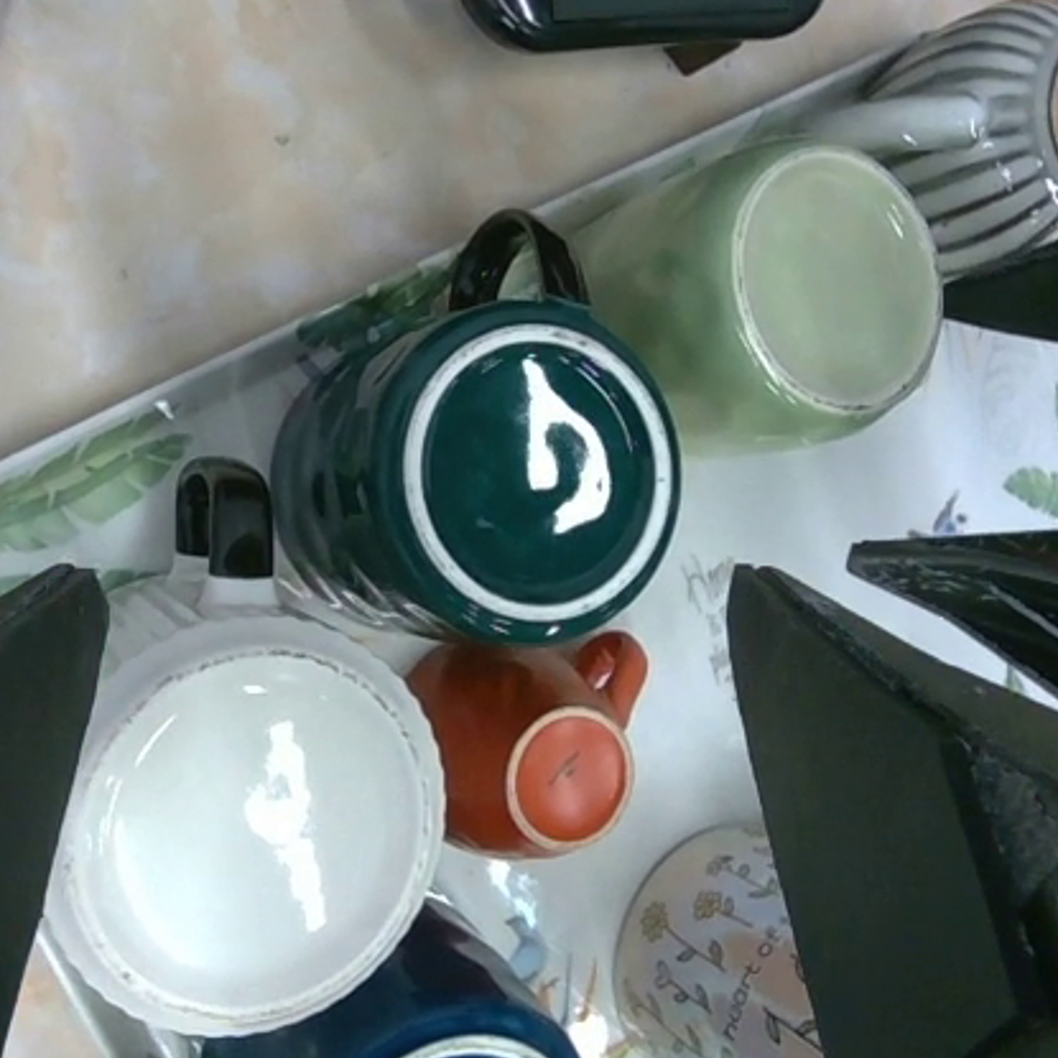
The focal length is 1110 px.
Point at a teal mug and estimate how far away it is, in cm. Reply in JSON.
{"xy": [478, 442], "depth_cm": 25.2}
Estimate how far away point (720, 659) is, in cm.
37.5
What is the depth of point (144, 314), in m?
0.31
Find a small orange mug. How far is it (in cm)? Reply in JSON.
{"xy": [523, 707], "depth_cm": 29.3}
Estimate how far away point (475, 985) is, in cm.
26.0
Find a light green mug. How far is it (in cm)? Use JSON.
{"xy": [763, 281], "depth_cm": 28.0}
